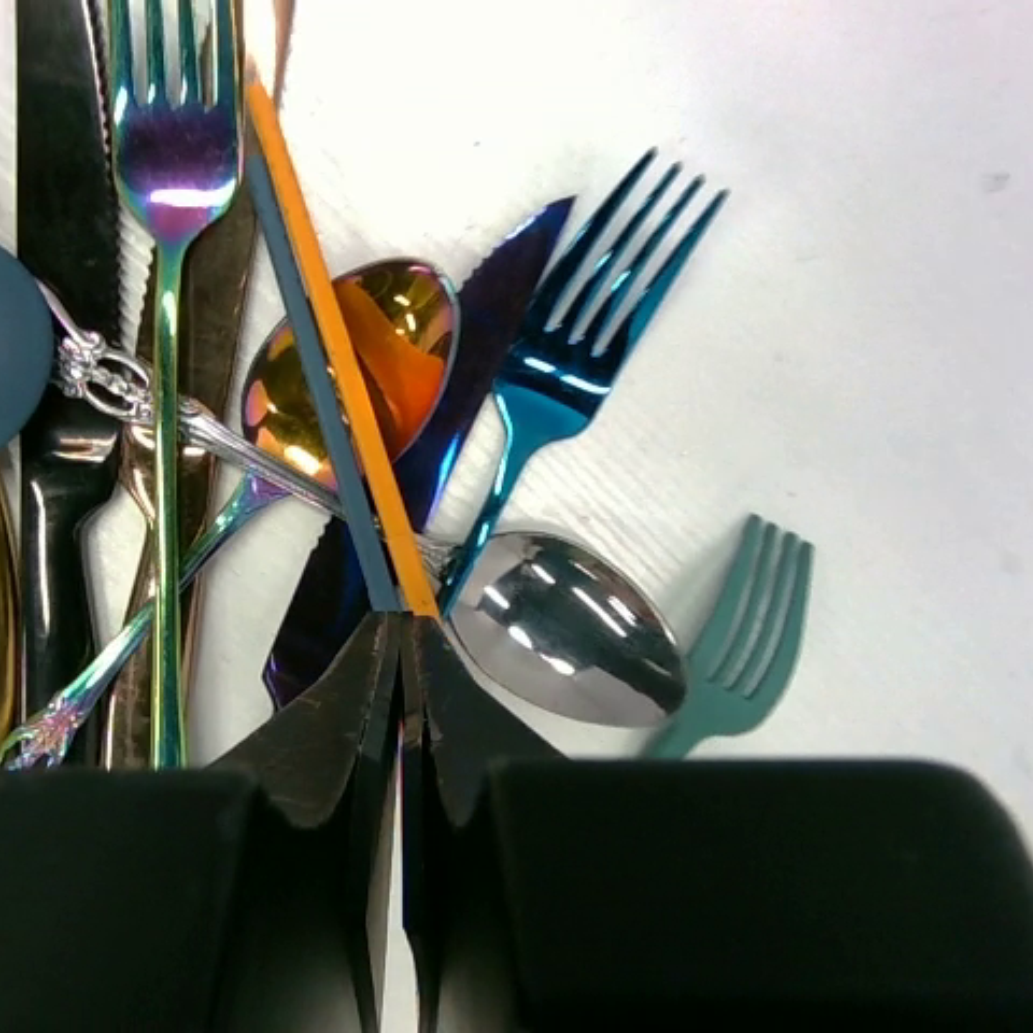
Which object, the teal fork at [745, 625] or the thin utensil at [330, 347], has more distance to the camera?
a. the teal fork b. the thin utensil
a. the teal fork
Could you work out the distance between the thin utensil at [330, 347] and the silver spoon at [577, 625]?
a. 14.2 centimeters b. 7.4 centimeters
b. 7.4 centimeters
